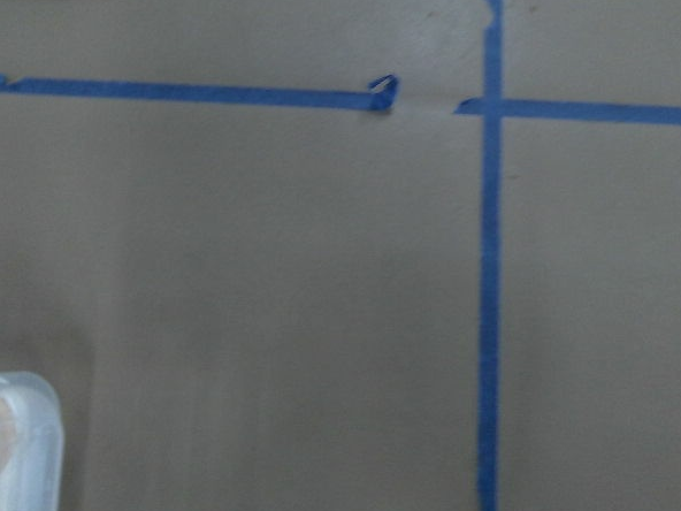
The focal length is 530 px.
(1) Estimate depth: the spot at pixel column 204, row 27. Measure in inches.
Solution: 11.6in
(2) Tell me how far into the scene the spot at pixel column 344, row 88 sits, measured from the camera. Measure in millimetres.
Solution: 288mm
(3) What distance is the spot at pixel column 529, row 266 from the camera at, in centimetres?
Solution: 27.5cm
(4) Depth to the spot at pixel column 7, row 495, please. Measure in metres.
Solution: 0.232m
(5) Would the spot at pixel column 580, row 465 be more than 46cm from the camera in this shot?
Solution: no
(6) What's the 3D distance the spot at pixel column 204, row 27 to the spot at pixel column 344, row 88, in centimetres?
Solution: 8.7cm
